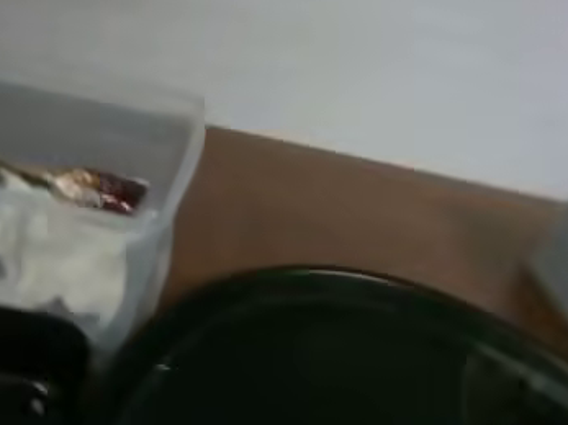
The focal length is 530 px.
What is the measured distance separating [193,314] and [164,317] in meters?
0.024

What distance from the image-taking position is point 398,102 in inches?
24.77

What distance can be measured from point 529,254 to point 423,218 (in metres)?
0.102

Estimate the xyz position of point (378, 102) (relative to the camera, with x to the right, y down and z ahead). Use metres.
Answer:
(0.107, -0.127, 0.627)

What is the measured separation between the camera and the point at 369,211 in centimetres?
56.1

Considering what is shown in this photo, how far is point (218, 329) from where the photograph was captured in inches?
13.51

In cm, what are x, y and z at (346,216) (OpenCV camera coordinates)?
(5.9, 0.4, 53.6)

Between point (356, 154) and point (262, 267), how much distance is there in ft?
0.931

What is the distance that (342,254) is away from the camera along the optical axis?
1.561 feet

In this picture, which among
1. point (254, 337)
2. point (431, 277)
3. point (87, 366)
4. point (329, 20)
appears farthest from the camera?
point (329, 20)

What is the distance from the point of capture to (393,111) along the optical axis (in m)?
0.636

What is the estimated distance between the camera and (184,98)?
59.6cm

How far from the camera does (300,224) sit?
1.630ft

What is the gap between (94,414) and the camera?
0.245 metres

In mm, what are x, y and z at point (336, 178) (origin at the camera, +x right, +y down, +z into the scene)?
(56, -38, 602)

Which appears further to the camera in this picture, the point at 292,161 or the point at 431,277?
the point at 292,161

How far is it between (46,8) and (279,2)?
0.246 meters

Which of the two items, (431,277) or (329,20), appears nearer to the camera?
(431,277)

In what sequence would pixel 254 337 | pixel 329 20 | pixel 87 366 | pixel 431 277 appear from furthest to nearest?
pixel 329 20 → pixel 431 277 → pixel 254 337 → pixel 87 366

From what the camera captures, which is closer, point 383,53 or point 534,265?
point 534,265

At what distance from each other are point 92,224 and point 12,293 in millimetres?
78

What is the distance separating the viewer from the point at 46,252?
31.3 cm

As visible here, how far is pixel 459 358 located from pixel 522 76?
1.232ft
